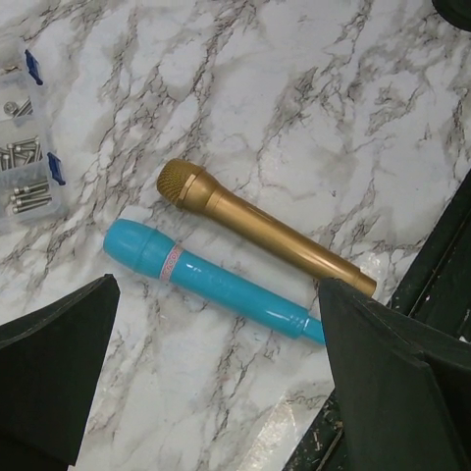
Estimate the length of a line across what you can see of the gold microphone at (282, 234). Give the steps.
True size ≈ 22.9 cm
Opposite edges: (161, 172), (375, 282)
Size in pixels = √((375 − 161)² + (282 − 172)²) = 241 px
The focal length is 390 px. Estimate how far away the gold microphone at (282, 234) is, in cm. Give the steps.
Depth = focal length × true size / size in pixels = 390 × 22.9 / 241 = 37.1 cm
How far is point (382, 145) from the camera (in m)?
0.424
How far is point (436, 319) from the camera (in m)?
0.385
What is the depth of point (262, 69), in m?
0.440
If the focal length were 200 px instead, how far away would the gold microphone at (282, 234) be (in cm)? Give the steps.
Depth = focal length × true size / size in pixels = 200 × 22.9 / 241 = 19.0 cm
